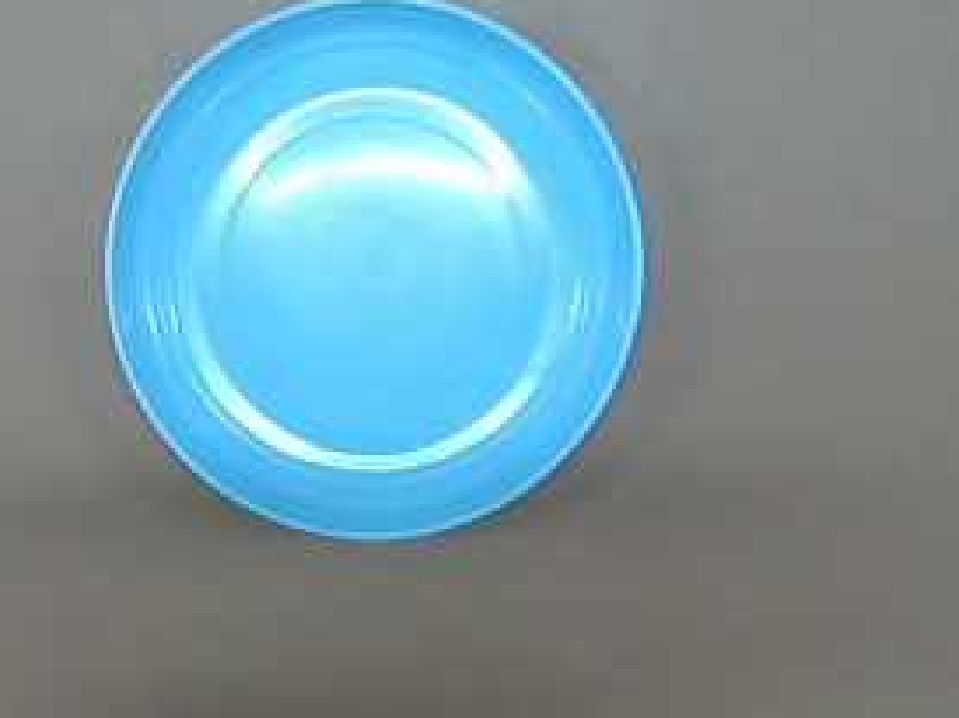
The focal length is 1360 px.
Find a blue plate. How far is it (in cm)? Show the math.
Position in the image: (379, 267)
Edge pixels: (185, 77), (566, 458)
Size in the image = sqrt((566 - 185)**2 + (458 - 77)**2) = 539 px
Actual size ~ 19.8 cm
Depth = focal length * actual size / size in the image = 1360 * 19.8 / 539 = 50.0 cm
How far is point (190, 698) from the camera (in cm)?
55.9
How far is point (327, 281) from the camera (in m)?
0.518
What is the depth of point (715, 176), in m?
0.508
